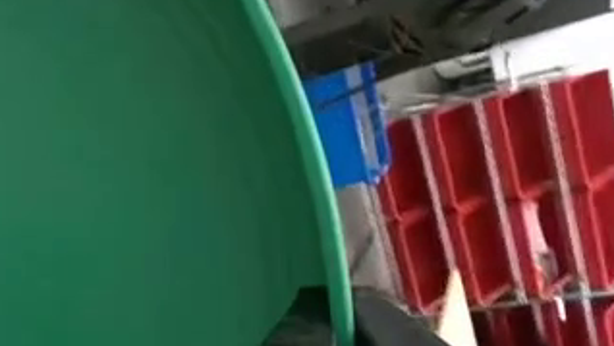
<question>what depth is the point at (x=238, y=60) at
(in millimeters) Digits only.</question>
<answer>121</answer>
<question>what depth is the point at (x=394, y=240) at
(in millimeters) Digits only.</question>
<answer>3511</answer>
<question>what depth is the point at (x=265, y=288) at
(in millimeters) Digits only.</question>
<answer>126</answer>
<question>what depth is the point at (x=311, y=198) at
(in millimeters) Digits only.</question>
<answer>100</answer>
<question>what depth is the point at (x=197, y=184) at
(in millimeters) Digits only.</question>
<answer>132</answer>
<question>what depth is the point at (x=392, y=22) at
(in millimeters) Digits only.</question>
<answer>477</answer>
